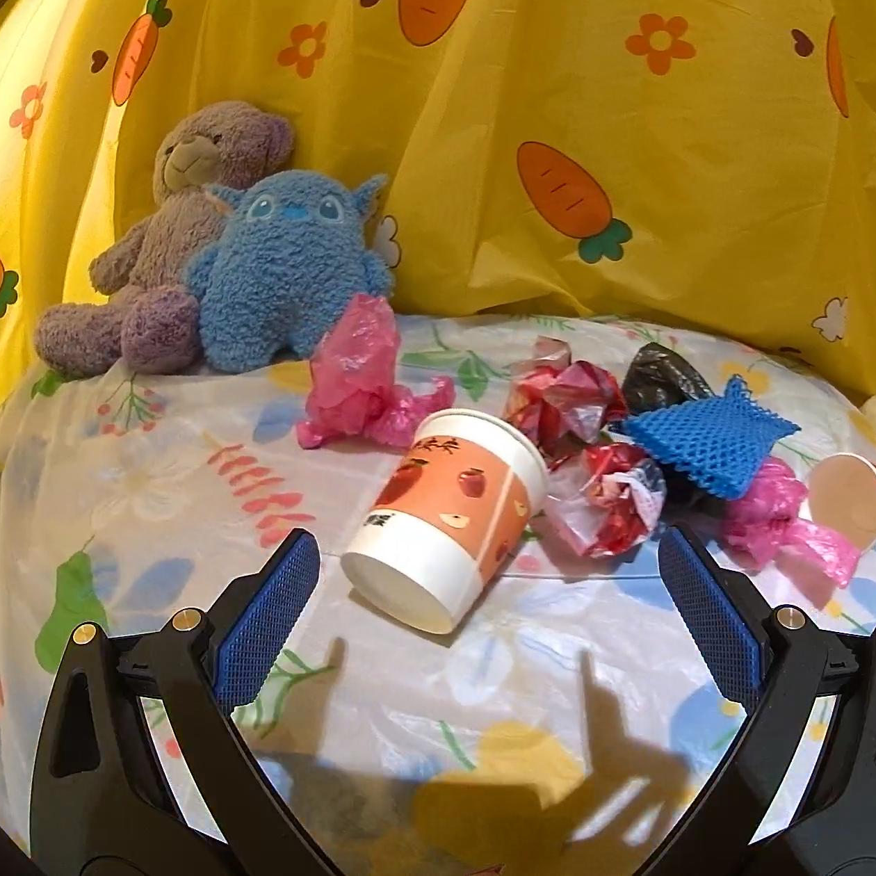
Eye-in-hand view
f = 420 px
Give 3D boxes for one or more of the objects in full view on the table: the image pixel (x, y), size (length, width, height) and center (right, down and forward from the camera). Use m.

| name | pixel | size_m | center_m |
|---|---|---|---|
| orange white paper cup | [468, 487] | [0.077, 0.058, 0.066] | [0.005, 0.041, 0.178] |

